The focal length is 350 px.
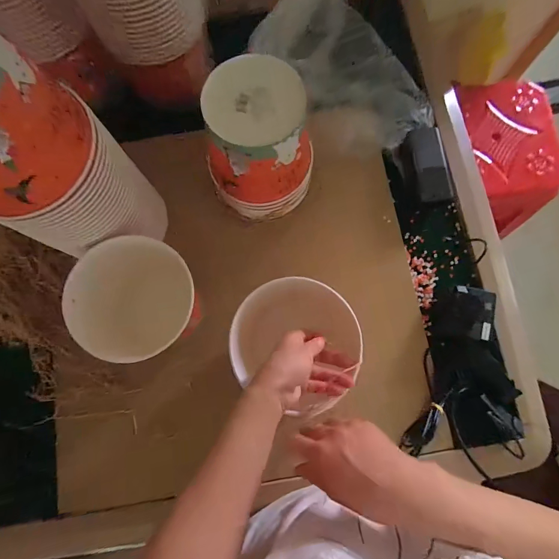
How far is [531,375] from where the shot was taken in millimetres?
553

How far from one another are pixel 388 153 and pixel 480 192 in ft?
0.58

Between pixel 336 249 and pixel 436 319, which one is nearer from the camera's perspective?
pixel 436 319

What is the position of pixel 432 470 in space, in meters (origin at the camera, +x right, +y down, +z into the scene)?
(0.131, 0.163, 0.298)

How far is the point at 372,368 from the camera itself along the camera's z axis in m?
0.57

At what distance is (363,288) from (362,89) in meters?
0.34

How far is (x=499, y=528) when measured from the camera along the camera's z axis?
0.28 metres

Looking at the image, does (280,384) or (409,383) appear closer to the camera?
(280,384)

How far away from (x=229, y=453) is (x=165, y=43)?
57.4 cm

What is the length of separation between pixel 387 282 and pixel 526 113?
24.48 inches

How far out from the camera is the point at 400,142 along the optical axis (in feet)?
1.96

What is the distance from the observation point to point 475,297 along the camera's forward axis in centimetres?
54.3

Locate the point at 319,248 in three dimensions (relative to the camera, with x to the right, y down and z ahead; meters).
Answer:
(0.073, -0.056, 0.636)

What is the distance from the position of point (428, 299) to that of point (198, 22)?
562mm

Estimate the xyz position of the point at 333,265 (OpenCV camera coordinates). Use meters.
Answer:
(0.098, -0.025, 0.630)

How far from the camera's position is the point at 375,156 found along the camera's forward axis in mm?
616

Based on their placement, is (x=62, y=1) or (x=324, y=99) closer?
(x=62, y=1)

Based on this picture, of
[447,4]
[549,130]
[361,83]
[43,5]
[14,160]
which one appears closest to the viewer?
[14,160]

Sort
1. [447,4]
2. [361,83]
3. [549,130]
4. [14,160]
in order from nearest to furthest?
[14,160] → [361,83] → [549,130] → [447,4]

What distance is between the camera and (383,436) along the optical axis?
1.051 ft

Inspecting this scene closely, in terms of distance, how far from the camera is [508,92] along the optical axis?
84.0 cm

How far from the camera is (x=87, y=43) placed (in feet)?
1.63

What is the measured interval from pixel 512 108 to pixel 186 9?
0.75 meters
